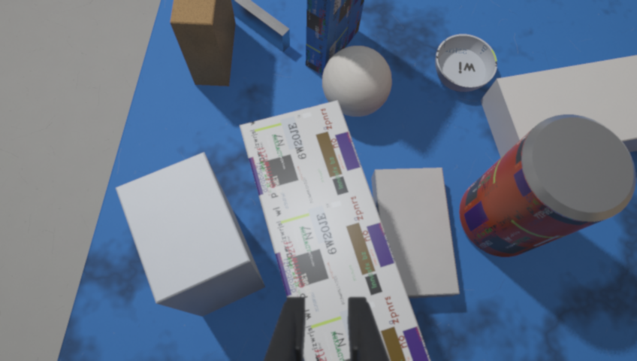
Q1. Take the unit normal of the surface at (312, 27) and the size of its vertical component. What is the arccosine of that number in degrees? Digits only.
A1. 90

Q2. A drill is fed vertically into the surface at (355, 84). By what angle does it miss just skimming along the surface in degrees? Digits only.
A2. 54

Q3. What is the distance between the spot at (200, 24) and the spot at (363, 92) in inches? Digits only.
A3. 5

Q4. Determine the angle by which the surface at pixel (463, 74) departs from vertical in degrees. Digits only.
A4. 90

